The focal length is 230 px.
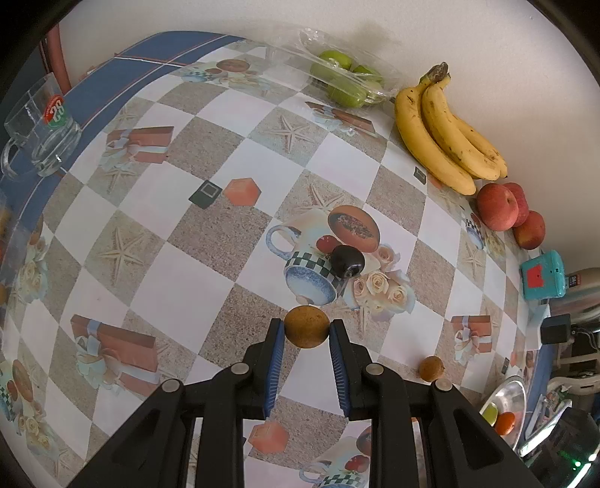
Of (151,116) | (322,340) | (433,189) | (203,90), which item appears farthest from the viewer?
(433,189)

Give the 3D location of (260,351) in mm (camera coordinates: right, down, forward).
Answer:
(-18, 36, 89)

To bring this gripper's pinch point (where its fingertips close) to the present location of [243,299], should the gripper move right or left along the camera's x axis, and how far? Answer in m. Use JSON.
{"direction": "left", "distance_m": 0.045}

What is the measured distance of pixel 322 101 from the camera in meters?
0.246

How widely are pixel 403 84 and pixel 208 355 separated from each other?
0.379 metres

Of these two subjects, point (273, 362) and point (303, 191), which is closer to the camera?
point (273, 362)

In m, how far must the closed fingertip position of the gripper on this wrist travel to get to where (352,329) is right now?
0.068

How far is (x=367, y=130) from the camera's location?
24.9 cm

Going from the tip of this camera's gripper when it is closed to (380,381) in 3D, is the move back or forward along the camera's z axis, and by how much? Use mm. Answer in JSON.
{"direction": "back", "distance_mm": 63}

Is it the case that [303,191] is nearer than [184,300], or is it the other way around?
[184,300]

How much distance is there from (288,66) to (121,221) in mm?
314

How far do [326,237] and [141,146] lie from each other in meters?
0.210

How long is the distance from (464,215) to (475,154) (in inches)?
3.47

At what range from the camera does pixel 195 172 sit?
0.587 ft

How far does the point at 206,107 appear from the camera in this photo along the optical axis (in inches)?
7.63

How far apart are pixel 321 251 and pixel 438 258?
13.6cm

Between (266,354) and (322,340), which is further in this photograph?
(322,340)

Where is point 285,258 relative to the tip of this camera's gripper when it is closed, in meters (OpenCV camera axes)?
(-0.014, -0.039, 0.052)

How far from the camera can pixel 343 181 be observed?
213 mm

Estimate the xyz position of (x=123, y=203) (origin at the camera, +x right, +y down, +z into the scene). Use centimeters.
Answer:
(-16.3, -5.5, 15.5)

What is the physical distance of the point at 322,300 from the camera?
0.182m

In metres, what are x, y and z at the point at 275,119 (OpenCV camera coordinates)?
(-0.031, -0.156, 0.211)

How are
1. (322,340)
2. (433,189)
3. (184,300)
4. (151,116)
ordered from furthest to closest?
(433,189)
(151,116)
(184,300)
(322,340)

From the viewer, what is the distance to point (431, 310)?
206mm

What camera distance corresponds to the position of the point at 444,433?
0.041 meters

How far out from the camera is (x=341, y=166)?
8.55 inches

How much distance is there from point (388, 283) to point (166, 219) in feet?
0.661
